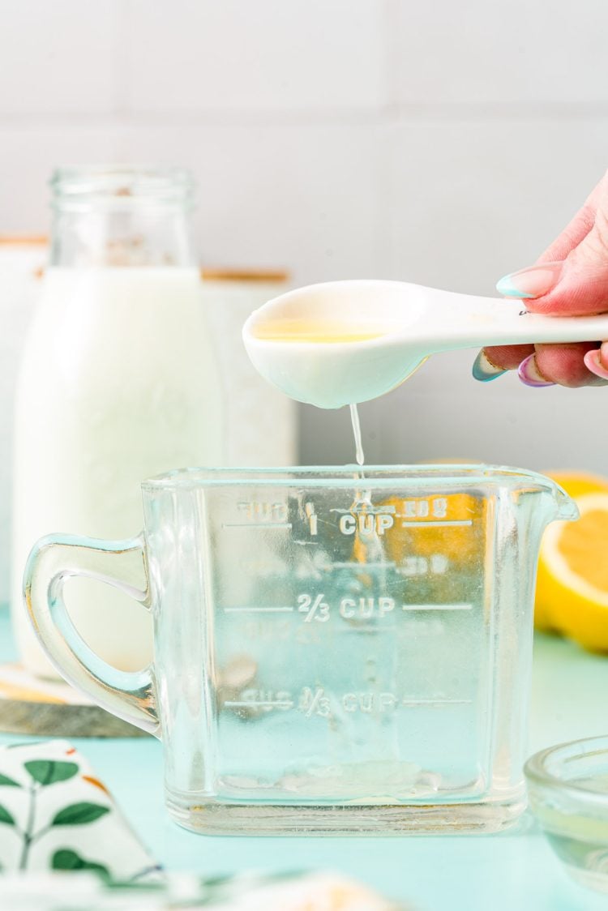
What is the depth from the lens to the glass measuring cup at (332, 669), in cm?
46.7
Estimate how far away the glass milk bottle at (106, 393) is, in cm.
57.2
